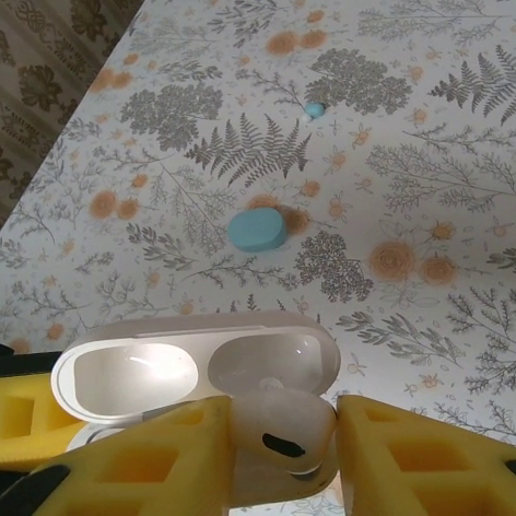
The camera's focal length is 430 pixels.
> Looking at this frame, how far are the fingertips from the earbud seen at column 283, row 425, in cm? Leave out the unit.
1
